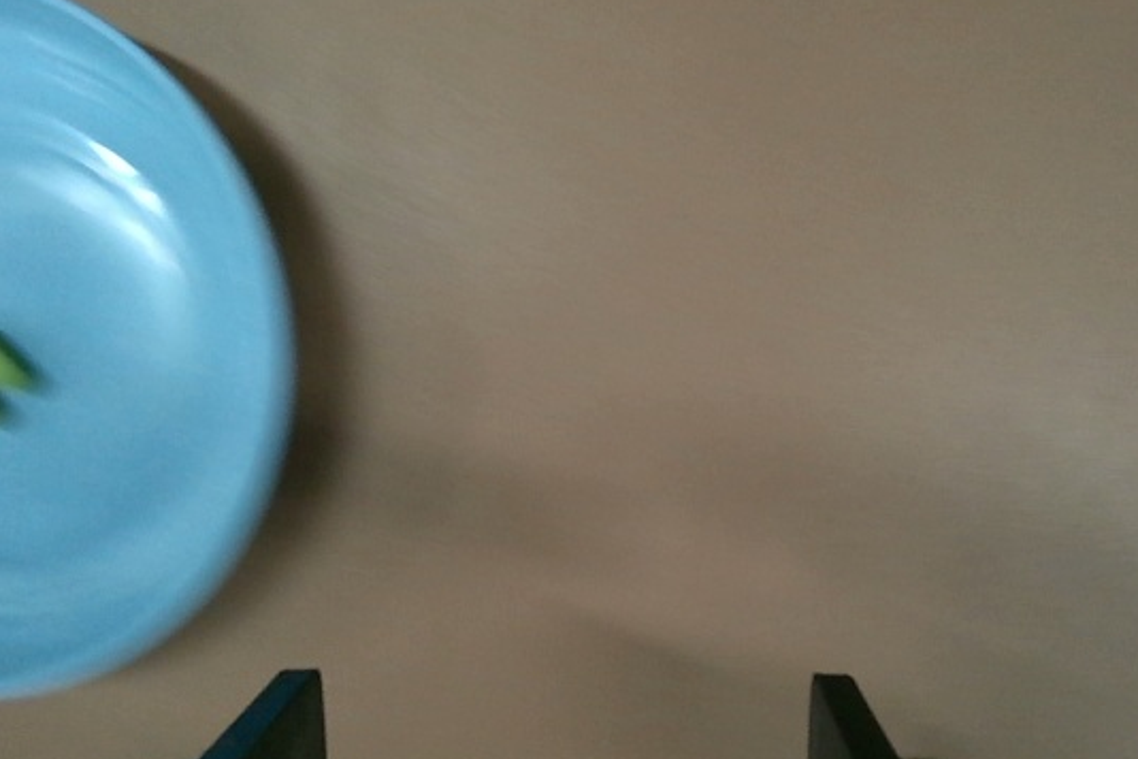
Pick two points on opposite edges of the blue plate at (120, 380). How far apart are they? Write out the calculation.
Real size ≈ 17.3 cm
Edge pixels: (111, 28), (111, 668)
Size in pixels = 668 − 28 = 640 px
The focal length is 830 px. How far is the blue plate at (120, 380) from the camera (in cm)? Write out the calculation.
Depth = focal length × real size ÷ size in pixels = 830 × 17.3 ÷ 640 = 22.4 cm
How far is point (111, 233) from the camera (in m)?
0.234
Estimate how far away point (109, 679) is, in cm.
25.4
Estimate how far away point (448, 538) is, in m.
0.245
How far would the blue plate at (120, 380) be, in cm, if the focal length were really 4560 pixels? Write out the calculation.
Depth = focal length × real size ÷ size in pixels = 4560 × 17.3 ÷ 640 = 123.3 cm
